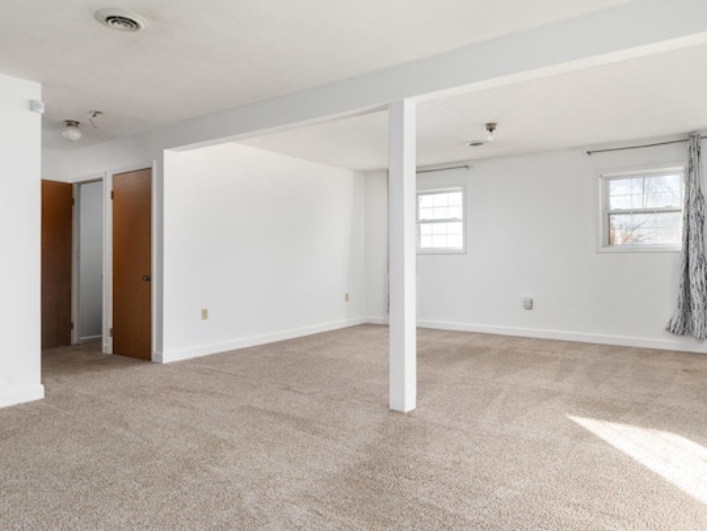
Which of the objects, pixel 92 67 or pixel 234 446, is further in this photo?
pixel 92 67

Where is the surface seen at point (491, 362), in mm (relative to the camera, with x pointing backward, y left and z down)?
(-4984, -1376, 966)

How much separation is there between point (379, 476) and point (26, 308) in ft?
9.99

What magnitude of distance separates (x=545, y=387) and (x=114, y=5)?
3.91m

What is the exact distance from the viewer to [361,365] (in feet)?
16.1

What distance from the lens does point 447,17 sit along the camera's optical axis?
274 centimetres

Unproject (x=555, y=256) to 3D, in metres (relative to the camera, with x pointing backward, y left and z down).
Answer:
(-6.19, -2.54, -0.12)

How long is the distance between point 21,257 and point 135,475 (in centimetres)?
223

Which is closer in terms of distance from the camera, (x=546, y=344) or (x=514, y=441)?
(x=514, y=441)

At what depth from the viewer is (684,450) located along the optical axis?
272 centimetres

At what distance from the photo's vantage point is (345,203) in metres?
7.54

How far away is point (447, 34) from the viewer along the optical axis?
9.66 feet

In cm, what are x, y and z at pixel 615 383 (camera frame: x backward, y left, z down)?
(-412, -219, 98)

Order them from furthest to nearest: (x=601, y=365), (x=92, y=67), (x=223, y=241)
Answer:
(x=223, y=241)
(x=601, y=365)
(x=92, y=67)

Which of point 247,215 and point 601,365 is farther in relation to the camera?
point 247,215

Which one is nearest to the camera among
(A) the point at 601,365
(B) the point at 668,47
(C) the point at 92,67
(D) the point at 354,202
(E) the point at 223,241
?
(B) the point at 668,47

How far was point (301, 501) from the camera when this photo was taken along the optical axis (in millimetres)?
2249

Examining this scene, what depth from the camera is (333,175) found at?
24.0ft

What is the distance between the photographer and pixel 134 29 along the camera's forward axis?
2.93 meters

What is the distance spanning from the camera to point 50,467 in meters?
2.69

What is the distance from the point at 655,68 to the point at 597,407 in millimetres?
2404

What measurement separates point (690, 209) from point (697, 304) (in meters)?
1.01

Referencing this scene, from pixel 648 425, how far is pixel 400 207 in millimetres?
2113
